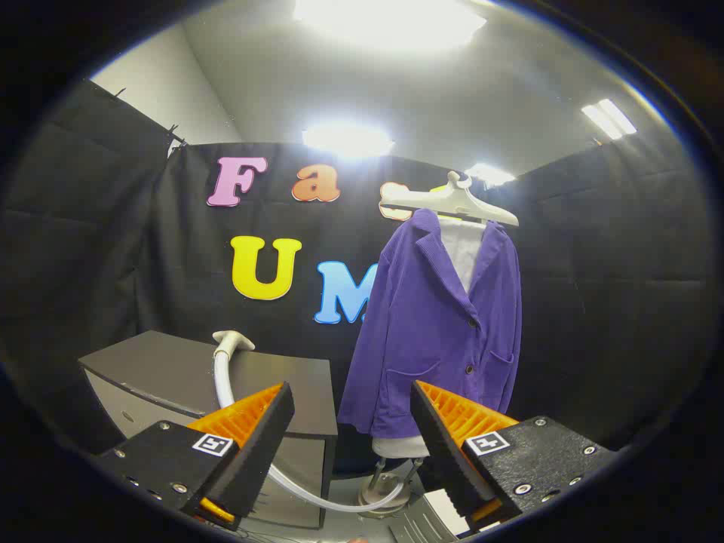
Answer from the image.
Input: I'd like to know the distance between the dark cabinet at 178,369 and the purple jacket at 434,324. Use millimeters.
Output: approx. 533mm
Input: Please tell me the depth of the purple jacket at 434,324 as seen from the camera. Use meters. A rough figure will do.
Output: approx. 0.49m
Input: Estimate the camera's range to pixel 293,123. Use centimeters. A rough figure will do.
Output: approx. 224cm
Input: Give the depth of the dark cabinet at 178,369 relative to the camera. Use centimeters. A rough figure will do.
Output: approx. 34cm
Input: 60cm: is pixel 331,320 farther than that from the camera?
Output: yep
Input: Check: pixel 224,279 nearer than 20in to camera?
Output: nope
